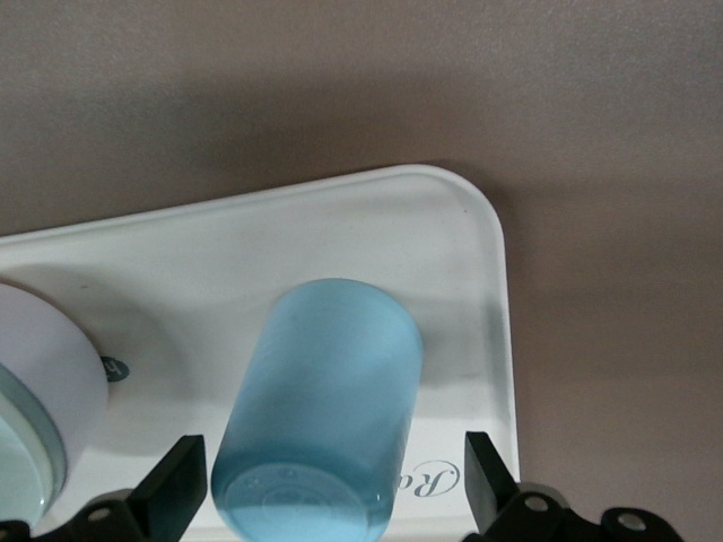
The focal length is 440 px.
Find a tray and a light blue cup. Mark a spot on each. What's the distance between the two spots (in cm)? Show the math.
Tray: at (172, 290), depth ~ 20.0 cm
Light blue cup: at (307, 468), depth ~ 11.7 cm
Offset in the image plane ~ 8.6 cm
Depth offset = 20.0 - 11.7 = 8.3 cm
Distance = sqrt(offset in the image plane**2 + depth offset**2) = sqrt(8.6**2 + 8.3**2) = 12.0 cm
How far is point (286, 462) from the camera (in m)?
0.118
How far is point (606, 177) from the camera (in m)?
0.161
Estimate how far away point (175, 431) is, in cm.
23.9
